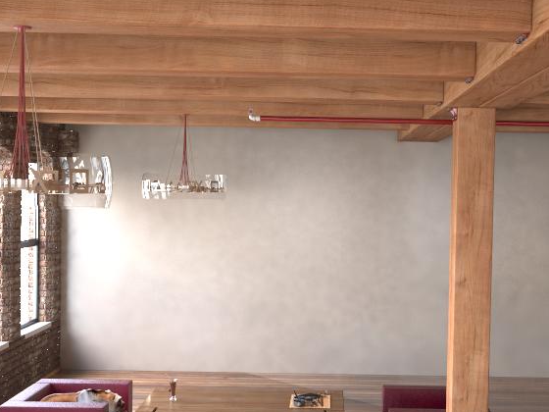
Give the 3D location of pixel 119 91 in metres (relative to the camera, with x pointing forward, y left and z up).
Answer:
(6.81, 1.19, 0.88)

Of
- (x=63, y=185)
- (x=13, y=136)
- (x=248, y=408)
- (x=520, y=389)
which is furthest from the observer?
(x=520, y=389)

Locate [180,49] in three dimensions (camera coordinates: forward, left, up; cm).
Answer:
(530, 56, 94)

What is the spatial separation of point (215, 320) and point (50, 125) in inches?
127

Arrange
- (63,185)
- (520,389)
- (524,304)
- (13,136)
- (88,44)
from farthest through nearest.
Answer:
1. (524,304)
2. (520,389)
3. (13,136)
4. (88,44)
5. (63,185)

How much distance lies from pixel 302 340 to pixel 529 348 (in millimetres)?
3015

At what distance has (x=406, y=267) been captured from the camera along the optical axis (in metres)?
11.3

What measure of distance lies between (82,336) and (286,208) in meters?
3.17

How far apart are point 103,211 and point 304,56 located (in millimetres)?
6842

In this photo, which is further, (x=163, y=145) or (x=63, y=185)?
(x=163, y=145)

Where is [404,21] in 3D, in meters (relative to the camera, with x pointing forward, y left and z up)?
(3.76, -0.57, 0.80)

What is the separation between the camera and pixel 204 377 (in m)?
11.2

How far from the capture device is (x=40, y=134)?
397 inches

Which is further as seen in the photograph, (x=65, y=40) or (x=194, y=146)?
(x=194, y=146)

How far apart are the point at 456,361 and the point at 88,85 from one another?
11.7 ft

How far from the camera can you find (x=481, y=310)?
6665 mm

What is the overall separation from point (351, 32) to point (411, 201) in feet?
24.9

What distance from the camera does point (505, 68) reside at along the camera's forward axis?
4.55m

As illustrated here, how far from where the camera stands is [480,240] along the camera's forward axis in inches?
262

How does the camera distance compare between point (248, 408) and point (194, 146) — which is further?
point (194, 146)

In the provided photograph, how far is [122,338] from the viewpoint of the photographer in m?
11.6

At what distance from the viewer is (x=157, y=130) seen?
11.5m

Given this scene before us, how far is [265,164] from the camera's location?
11.4 metres
